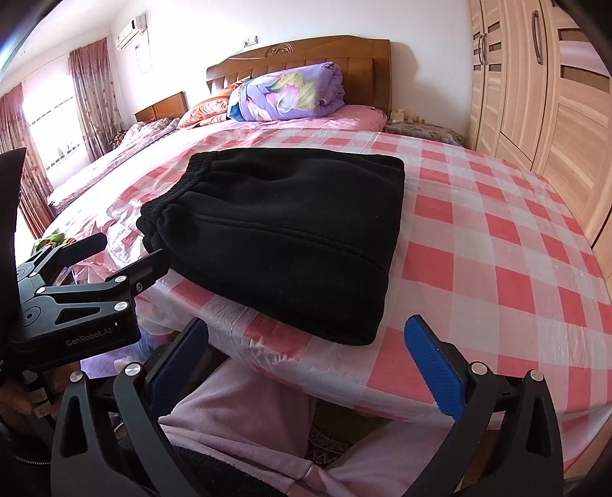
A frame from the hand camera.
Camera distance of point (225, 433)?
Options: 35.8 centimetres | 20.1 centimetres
20.1 centimetres
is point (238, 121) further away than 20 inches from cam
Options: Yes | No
Yes
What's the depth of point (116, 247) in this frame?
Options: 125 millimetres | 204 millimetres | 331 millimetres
331 millimetres
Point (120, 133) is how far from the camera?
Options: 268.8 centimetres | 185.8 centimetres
268.8 centimetres
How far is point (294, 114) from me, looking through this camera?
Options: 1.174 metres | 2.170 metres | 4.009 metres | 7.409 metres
1.174 metres
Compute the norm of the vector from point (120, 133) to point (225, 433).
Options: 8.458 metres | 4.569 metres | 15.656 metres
4.569 metres
